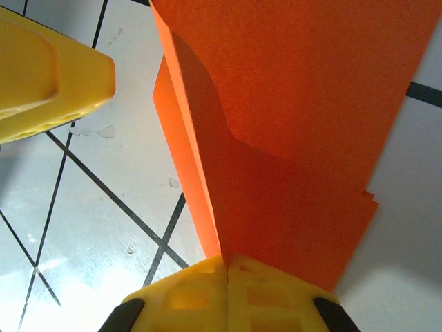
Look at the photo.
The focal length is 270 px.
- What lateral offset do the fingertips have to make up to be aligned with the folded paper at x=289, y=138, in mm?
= 22 to the right
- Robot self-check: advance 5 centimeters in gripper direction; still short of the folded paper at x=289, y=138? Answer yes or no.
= no
